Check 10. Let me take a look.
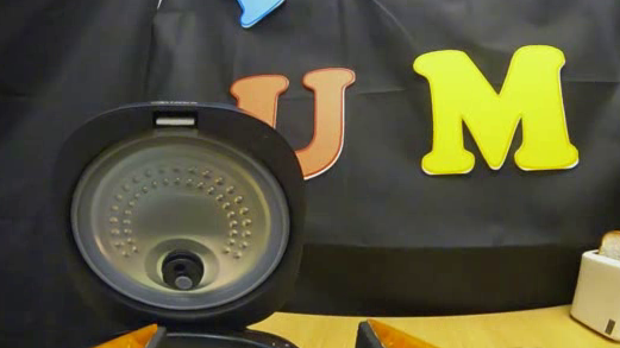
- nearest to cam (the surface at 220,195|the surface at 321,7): The surface at 220,195.
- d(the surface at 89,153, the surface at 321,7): 77.7 cm.
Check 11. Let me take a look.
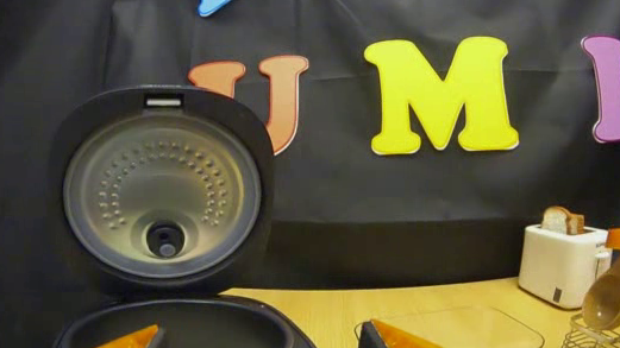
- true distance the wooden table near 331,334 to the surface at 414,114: 52.1 cm.
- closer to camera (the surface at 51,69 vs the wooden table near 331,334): The wooden table near 331,334.
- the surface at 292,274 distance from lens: 83.3 cm.
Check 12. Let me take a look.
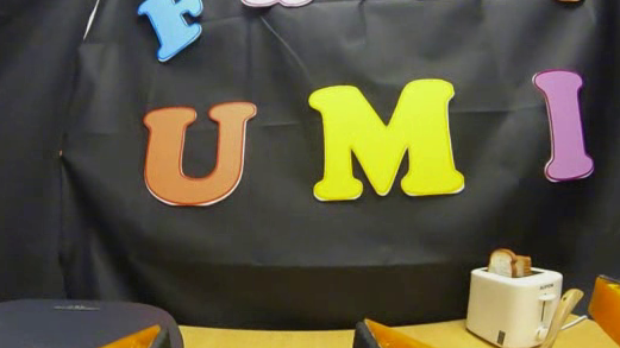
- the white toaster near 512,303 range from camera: 53.5 cm.
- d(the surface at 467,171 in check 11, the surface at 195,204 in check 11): 59.7 cm.
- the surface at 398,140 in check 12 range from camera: 78.4 cm.
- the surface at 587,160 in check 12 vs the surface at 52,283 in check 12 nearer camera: The surface at 587,160 in check 12.
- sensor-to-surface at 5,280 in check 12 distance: 69.5 cm.
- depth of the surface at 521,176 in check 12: 71.4 cm.
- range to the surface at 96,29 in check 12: 100.4 cm.
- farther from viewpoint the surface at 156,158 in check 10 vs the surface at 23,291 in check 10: The surface at 23,291 in check 10.
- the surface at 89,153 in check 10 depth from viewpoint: 24.9 cm.
